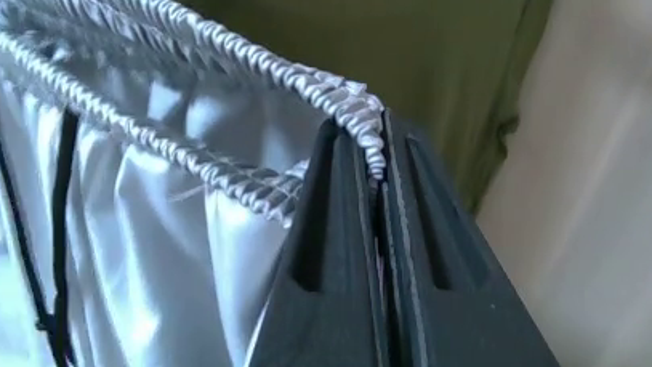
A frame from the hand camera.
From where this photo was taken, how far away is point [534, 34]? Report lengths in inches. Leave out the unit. 18.4
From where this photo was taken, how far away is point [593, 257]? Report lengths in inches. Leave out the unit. 22.3
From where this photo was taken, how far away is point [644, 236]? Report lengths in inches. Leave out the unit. 20.5
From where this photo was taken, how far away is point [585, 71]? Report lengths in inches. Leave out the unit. 18.3
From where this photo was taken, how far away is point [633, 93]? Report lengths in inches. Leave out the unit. 17.9
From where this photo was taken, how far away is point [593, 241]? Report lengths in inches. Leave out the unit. 21.8
